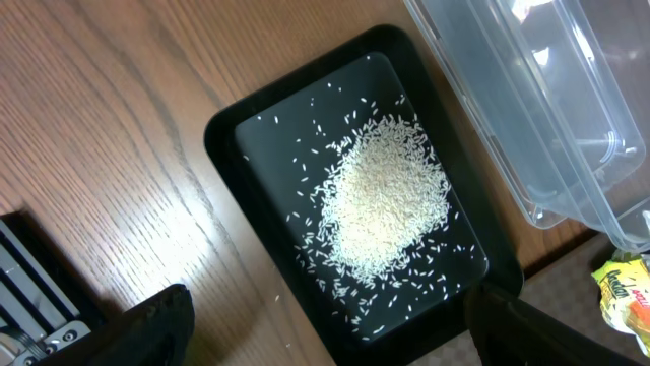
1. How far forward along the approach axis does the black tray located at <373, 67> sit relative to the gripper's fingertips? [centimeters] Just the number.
24.5
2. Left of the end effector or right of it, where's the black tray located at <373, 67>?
right
